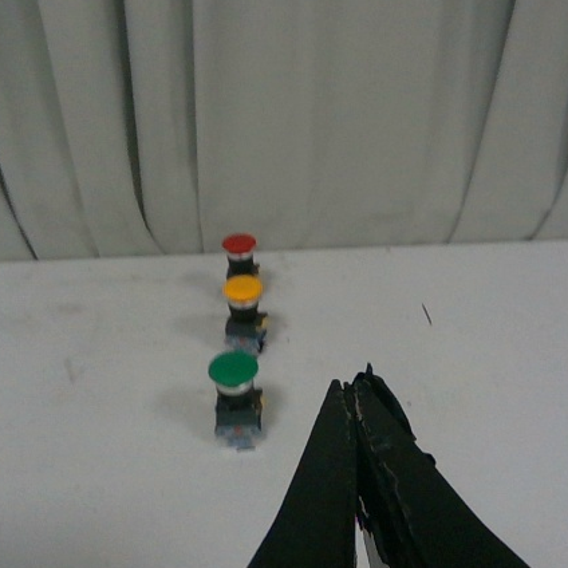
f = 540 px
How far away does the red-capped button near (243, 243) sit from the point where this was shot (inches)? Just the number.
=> 23.0
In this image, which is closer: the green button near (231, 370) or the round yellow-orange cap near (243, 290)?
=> green button
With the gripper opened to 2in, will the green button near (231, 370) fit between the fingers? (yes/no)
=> yes
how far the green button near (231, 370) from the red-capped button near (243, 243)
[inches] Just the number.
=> 8.4
